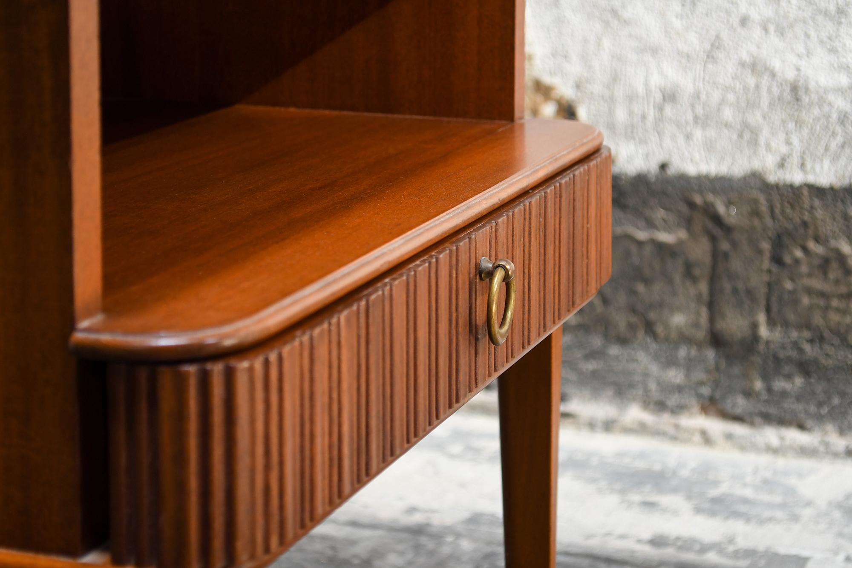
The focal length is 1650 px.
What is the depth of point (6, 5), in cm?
65.4
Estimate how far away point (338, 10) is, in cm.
117.6
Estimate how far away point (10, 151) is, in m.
0.664
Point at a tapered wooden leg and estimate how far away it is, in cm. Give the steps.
Location: (531, 454)
Edges: (527, 566), (539, 343)
Span in the image = sqrt((539 - 527)**2 + (566 - 343)**2) = 223 px
Real span ~ 16.8 cm
Distance from the camera = focal length * real span / span in the image = 1650 * 16.8 / 223 = 124.3 cm
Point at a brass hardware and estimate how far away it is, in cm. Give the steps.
Location: (497, 279)
Edges: (497, 259), (501, 344)
Span in the image = sqrt((501 - 497)**2 + (344 - 259)**2) = 85 px
Real span ~ 4.5 cm
Distance from the camera = focal length * real span / span in the image = 1650 * 4.5 / 85 = 87.4 cm
